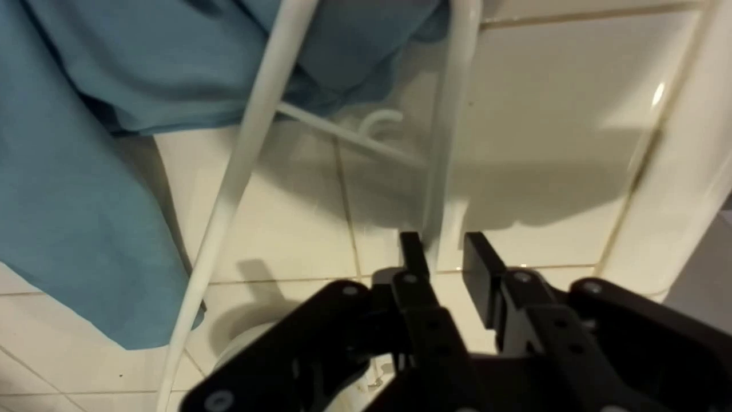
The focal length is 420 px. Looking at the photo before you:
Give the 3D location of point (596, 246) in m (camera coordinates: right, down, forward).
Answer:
(0.097, 0.016, 0.180)

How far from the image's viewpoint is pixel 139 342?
0.216 metres

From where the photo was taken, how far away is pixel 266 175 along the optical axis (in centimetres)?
16.1

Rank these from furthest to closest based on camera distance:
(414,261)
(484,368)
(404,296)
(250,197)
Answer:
(250,197) → (414,261) → (404,296) → (484,368)

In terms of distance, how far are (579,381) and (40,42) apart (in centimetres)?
13.8

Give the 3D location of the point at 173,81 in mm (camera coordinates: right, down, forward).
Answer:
(-52, -34, 113)

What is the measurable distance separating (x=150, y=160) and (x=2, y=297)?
0.458 feet

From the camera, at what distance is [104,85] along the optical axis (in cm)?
11.1

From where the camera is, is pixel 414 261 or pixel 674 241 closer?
pixel 414 261

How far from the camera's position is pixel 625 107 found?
136 millimetres

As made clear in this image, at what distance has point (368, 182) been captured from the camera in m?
0.161

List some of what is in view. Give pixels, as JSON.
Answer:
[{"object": "clothing hanger", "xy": [238, 163]}]

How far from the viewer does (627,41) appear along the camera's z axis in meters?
0.122

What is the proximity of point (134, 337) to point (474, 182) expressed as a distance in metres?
0.182

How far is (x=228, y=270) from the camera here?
0.199m

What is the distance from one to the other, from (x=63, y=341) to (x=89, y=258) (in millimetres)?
114

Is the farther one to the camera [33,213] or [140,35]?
[33,213]

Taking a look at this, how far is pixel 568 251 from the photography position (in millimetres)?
182
